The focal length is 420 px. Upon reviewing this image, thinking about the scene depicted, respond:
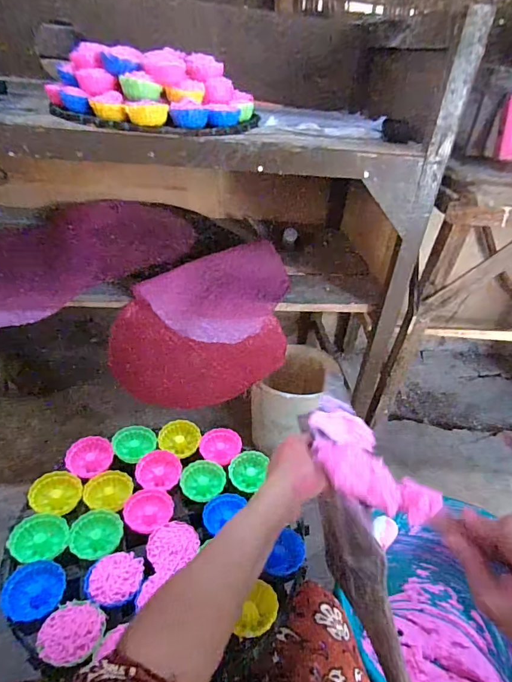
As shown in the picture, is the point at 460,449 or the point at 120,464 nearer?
the point at 120,464

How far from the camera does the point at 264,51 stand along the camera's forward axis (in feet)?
3.944

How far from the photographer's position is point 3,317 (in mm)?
811

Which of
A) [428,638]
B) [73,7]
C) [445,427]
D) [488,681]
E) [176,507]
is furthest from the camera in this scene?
[445,427]

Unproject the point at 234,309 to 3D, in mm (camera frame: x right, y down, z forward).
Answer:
(-42, -54, 868)

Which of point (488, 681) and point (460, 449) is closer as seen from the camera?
point (488, 681)

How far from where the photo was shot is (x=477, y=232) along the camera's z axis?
4.688ft

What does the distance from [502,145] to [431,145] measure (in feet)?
0.575

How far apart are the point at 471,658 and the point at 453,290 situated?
2.344ft

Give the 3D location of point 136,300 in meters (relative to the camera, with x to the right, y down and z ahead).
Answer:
(-0.230, -0.069, 0.842)

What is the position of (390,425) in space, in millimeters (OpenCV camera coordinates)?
(421, 271, 1256)

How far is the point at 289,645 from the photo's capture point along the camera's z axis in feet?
1.700

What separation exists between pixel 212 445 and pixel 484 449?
0.969m

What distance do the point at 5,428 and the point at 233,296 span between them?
2.608ft

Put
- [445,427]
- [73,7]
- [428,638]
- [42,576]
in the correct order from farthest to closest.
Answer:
[445,427]
[73,7]
[428,638]
[42,576]

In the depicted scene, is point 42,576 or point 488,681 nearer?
point 42,576

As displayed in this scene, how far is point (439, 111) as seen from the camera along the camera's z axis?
27.57 inches

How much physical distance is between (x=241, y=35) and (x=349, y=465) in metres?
1.254

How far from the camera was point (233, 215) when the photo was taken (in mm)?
1257

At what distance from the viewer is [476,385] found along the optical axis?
148.8 cm

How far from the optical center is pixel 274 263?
0.937m

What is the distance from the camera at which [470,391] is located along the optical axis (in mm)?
1458

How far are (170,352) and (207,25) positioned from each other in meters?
0.882
